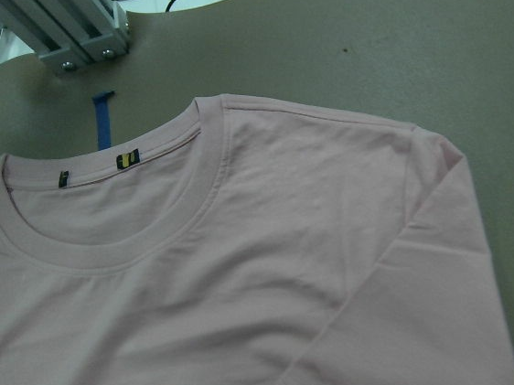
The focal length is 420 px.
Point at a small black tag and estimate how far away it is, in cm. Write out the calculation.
Pixel: (124, 160)
Edges: (116, 163), (138, 155)
Size in the image = √((138 − 116)² + (163 − 155)²) = 23 px
Physical size ≈ 1.7 cm
Distance = focal length × physical size / size in the image = 420 × 1.7 / 23 = 31.0 cm
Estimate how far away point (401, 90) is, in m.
0.287
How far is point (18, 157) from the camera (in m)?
0.317
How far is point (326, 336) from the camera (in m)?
0.239
